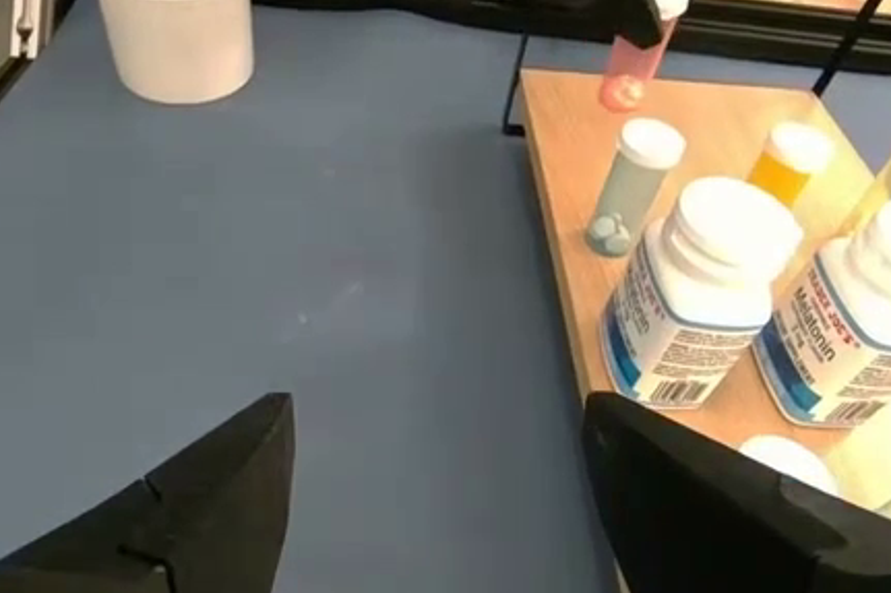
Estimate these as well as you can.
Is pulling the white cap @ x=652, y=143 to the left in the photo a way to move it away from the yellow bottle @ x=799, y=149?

yes

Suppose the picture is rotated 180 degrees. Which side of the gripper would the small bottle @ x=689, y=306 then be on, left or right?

left

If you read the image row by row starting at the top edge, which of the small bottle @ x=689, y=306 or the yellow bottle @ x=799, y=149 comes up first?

the yellow bottle

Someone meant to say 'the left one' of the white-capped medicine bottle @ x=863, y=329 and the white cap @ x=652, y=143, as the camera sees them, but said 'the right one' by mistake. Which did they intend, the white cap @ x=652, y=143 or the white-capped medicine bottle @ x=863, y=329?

the white cap

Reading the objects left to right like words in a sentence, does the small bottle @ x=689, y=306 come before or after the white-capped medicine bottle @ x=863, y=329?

before

